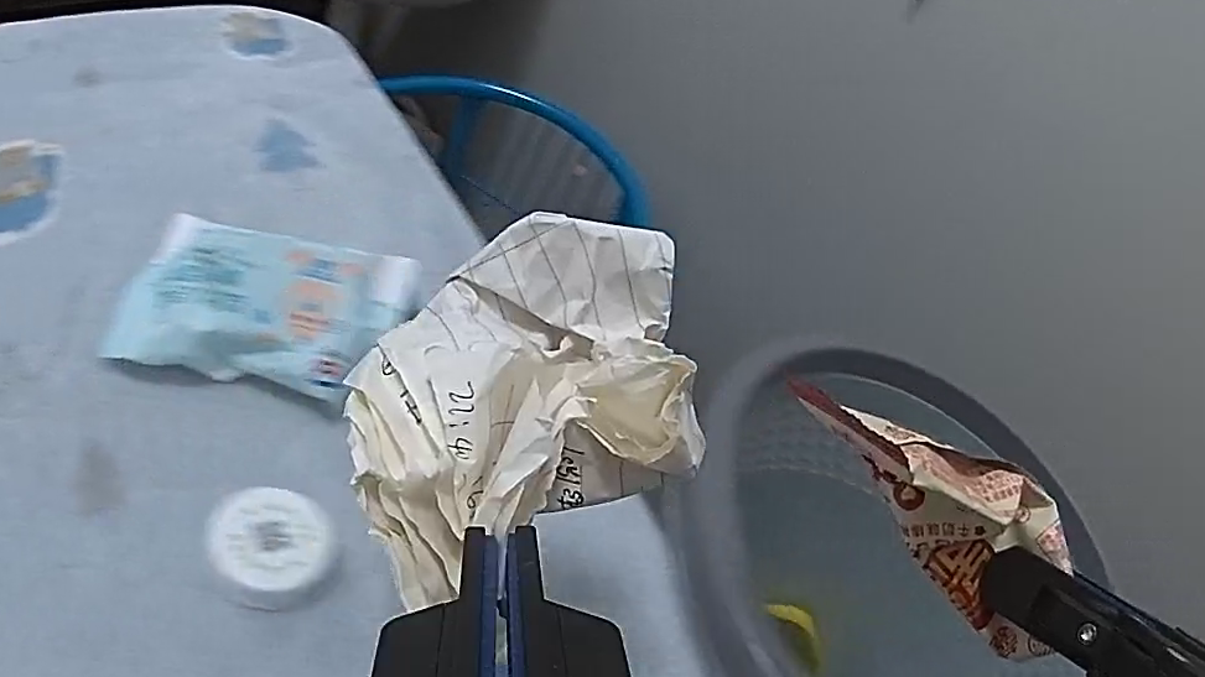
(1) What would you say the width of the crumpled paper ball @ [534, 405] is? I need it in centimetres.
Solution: 7 cm
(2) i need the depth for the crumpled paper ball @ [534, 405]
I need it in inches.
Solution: 5 in
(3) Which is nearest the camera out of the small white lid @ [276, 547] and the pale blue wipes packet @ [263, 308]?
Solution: The small white lid
